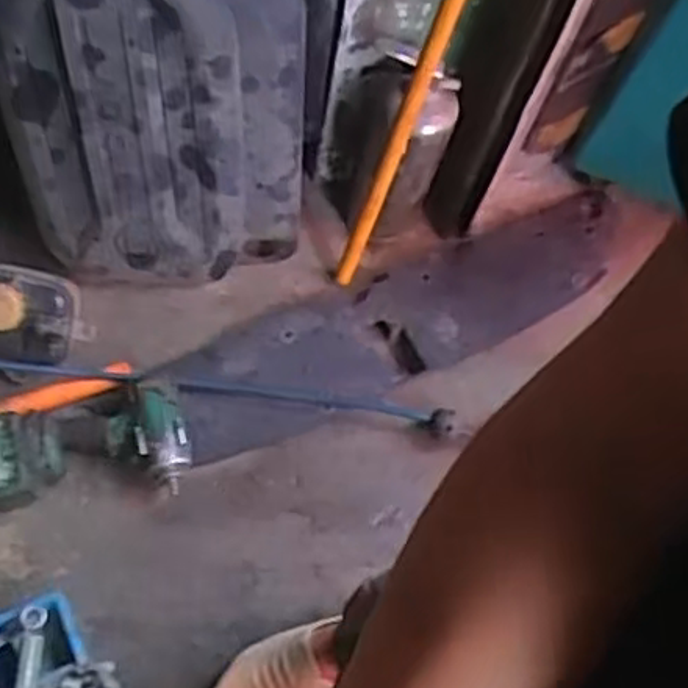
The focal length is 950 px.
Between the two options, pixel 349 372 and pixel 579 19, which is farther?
pixel 349 372

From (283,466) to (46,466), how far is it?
0.342 meters

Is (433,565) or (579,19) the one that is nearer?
(433,565)

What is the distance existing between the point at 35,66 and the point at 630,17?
32.17 inches

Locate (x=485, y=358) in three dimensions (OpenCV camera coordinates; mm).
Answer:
(227, 24, 1539)

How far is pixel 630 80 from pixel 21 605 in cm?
118.4

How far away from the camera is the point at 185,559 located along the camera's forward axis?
135.2cm

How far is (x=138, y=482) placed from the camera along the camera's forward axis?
1.389 meters

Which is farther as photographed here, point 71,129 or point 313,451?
point 313,451

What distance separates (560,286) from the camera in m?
1.599

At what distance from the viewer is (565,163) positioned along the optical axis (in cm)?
171.2

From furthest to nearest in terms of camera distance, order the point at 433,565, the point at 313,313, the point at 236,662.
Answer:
the point at 313,313 > the point at 236,662 > the point at 433,565

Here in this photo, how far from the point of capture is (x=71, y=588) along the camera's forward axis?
1.304 m

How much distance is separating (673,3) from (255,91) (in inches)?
24.06

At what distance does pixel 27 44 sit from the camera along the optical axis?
1.133 metres

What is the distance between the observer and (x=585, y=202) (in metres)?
1.720

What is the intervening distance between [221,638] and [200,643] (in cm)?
2.9

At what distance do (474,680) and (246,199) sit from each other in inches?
43.93

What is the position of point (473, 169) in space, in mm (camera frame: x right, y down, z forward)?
(207, -281, 1558)

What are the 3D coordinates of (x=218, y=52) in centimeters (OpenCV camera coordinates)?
(-15.2, -35.2, 115.6)

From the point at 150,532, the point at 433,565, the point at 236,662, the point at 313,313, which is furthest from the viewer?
the point at 313,313

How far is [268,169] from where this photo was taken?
1.371 meters

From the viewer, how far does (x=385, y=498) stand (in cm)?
141.3
